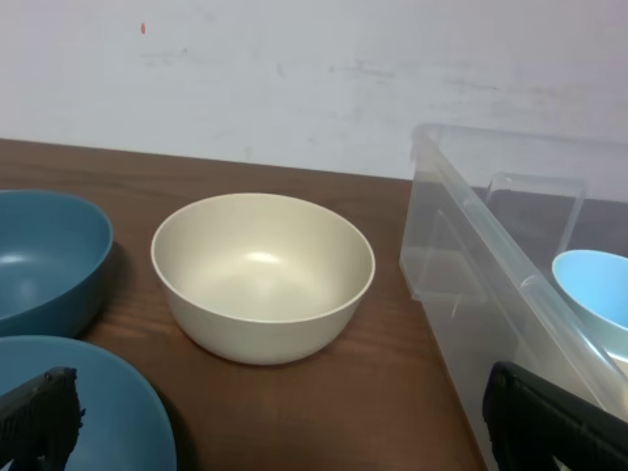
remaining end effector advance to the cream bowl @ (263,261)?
0.269 m
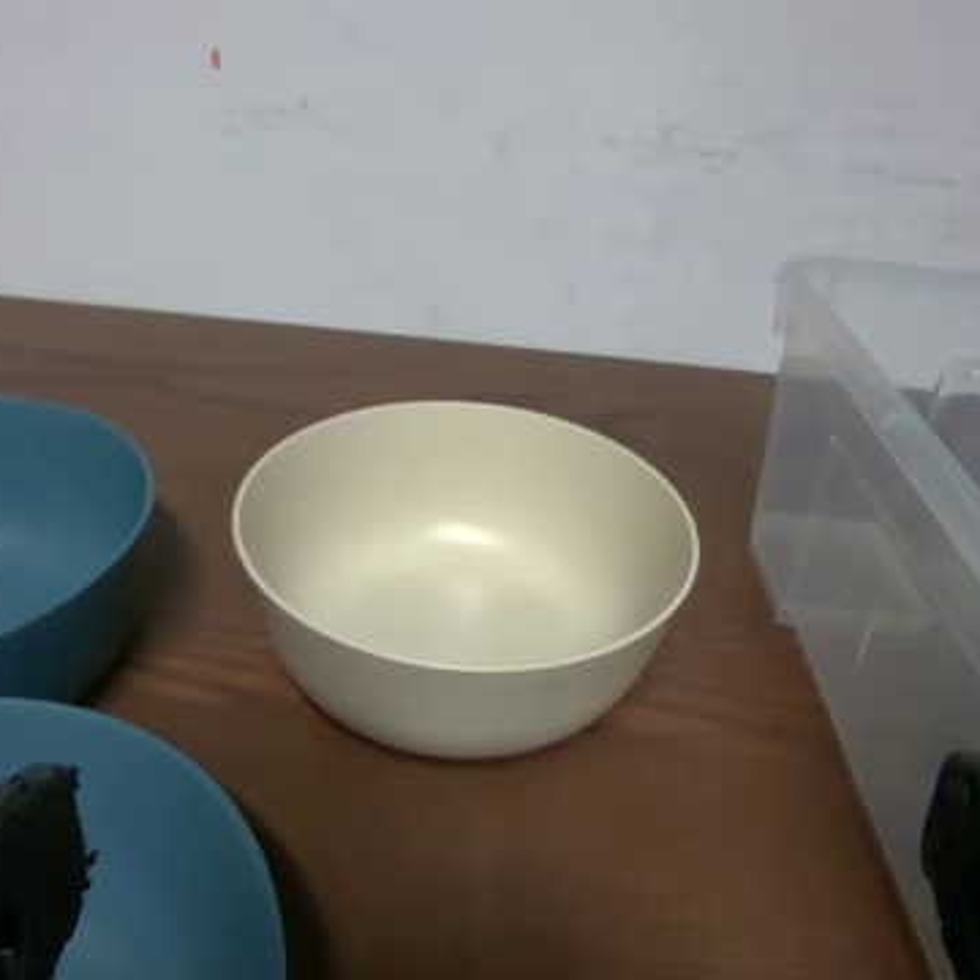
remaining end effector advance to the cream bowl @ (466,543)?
0.278 m
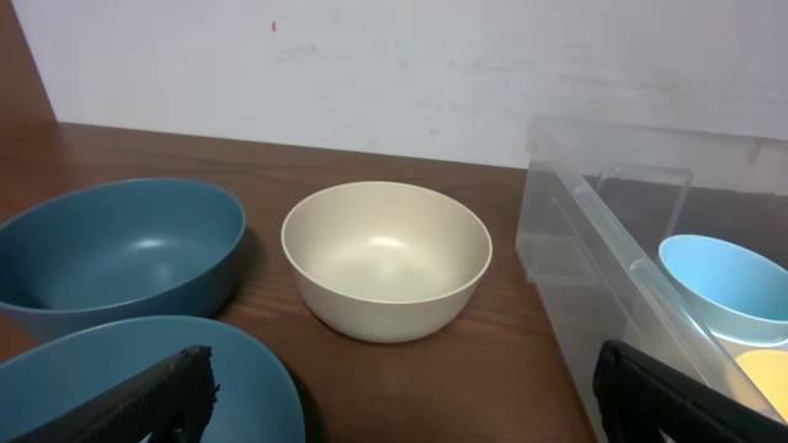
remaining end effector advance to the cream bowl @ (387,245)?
0.278 m
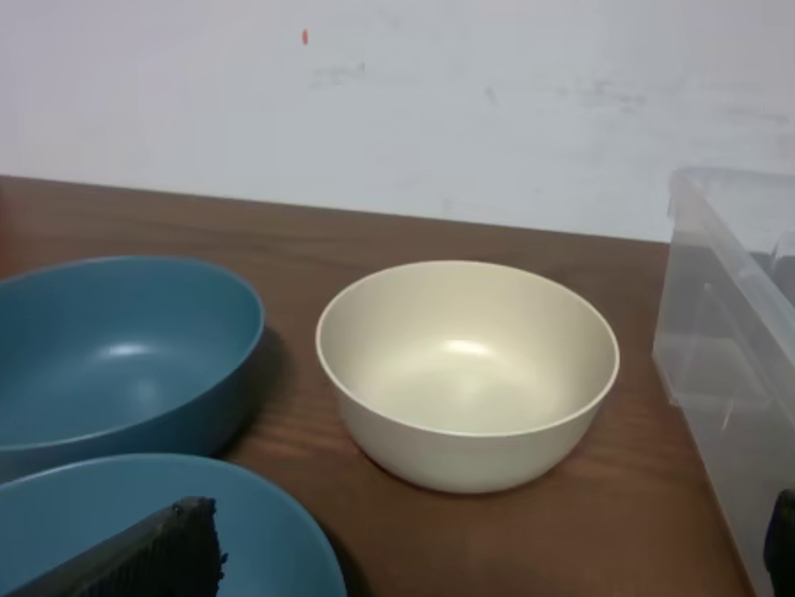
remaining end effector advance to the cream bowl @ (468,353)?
0.278 m
